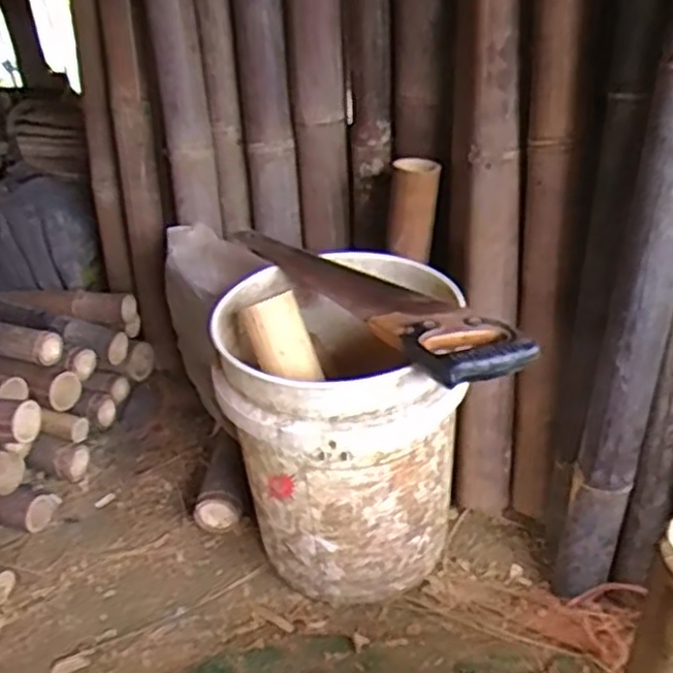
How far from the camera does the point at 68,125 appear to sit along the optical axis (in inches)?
62.93

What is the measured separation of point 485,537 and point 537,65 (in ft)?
2.04

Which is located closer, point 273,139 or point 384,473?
point 384,473

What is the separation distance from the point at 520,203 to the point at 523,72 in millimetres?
157

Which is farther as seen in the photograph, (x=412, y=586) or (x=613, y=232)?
(x=412, y=586)

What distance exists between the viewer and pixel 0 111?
1742 mm

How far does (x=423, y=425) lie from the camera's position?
0.86 m

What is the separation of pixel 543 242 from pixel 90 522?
2.541ft

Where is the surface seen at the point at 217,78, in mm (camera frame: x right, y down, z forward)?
(-185, -399, 1196)

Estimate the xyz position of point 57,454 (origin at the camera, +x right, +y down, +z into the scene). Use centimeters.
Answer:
(-44.0, 18.7, 119.5)

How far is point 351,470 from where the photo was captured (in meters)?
0.85

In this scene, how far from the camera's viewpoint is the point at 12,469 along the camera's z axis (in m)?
1.09

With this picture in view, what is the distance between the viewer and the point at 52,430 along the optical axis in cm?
117.9

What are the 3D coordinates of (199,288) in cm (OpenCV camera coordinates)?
(-20.1, -7.0, 112.3)

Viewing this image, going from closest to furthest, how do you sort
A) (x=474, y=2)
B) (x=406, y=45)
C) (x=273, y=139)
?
(x=474, y=2), (x=406, y=45), (x=273, y=139)

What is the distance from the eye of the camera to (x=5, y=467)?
3.533 ft

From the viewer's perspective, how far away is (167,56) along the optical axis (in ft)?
3.94

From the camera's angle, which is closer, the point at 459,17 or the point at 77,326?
the point at 459,17

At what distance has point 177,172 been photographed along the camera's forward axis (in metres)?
1.25

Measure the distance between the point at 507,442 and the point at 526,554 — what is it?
0.15 meters

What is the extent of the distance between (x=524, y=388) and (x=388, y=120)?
44.8 cm

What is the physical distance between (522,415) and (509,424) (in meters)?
0.03

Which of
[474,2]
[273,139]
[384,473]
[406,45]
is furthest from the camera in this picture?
[273,139]
